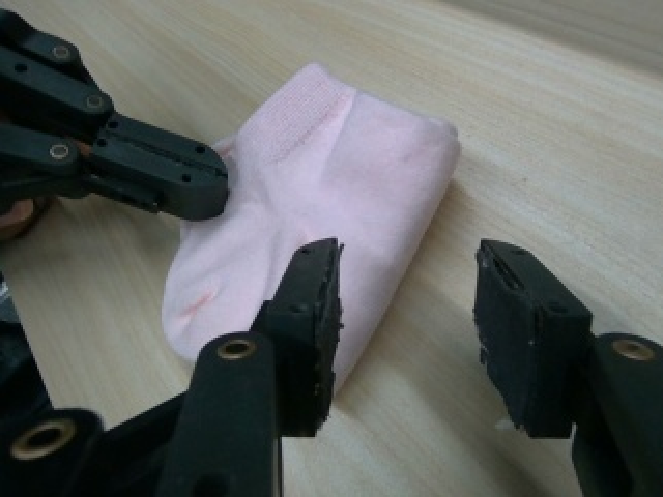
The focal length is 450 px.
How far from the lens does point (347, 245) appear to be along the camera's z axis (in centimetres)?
11.2

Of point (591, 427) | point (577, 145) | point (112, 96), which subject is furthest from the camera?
point (112, 96)

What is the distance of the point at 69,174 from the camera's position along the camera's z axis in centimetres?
14.1

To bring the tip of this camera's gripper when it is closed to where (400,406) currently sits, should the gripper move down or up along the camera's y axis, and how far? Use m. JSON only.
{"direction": "down", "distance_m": 0.036}

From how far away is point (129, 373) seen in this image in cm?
16.2

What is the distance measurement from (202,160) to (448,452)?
4.36 inches

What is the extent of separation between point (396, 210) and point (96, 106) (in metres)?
0.11

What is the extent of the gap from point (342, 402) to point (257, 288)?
4.0 cm

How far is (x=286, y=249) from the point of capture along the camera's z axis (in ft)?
0.41

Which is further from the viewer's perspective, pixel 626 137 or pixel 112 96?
pixel 112 96

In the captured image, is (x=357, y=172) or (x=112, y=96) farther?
(x=112, y=96)

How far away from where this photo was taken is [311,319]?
2.65 inches

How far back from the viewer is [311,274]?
0.258ft

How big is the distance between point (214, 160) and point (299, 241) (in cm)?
4.6

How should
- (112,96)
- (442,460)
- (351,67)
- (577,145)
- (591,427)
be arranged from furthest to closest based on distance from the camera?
(112,96)
(351,67)
(577,145)
(442,460)
(591,427)

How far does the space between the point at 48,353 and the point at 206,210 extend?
9.4 centimetres

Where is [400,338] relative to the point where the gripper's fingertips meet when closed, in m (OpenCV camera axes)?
(0.001, 0.019, 0.017)

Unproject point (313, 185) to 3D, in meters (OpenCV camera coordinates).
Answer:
(-0.005, -0.018, 0.128)

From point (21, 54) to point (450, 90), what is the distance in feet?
0.47

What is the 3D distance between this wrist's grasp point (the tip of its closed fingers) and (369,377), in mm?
35

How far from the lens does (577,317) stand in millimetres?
62

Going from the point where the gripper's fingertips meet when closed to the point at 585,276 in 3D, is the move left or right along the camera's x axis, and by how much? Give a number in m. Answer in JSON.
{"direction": "right", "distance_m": 0.049}

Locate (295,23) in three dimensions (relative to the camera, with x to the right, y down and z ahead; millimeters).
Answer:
(-17, -106, 214)

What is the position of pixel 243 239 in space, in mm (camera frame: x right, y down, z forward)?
(-26, -3, 136)

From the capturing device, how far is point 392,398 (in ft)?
0.40

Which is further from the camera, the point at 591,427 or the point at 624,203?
the point at 624,203

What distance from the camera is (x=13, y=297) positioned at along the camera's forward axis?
0.20 metres
